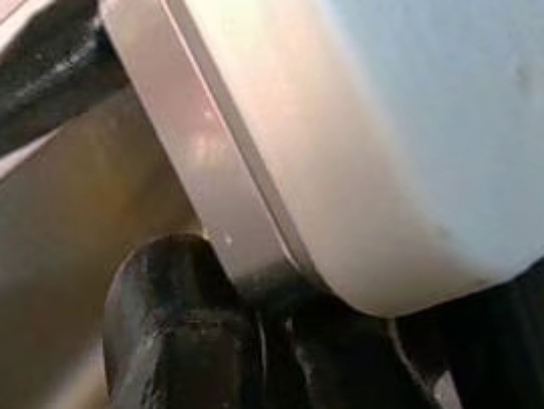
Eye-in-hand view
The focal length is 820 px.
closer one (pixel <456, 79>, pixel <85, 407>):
Pixel <456, 79>.
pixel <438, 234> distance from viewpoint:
7 cm.
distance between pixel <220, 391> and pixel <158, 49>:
3 cm.
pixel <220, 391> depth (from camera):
7 cm.
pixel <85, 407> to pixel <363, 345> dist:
43 cm.
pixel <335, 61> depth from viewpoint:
7 cm.
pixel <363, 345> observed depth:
8 cm.
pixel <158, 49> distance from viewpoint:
8 cm.
